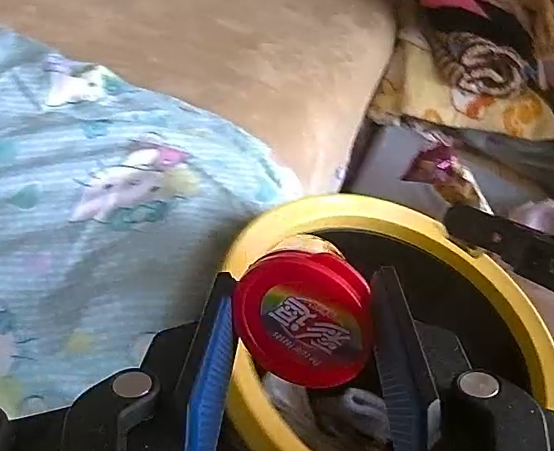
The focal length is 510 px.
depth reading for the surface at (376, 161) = 108 cm
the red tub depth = 12 cm
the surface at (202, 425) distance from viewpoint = 8 cm
